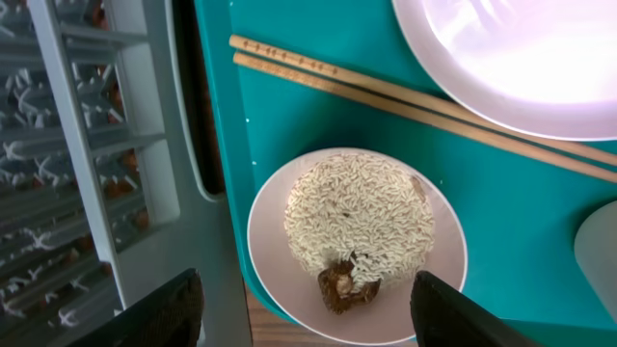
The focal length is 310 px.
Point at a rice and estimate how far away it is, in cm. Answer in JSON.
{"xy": [359, 211], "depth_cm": 19.6}
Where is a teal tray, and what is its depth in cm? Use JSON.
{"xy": [523, 201], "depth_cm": 18.0}
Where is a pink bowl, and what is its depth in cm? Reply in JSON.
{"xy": [376, 324], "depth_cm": 18.6}
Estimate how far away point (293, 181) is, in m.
0.196
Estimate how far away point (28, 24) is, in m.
0.232
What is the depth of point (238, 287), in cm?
25.2
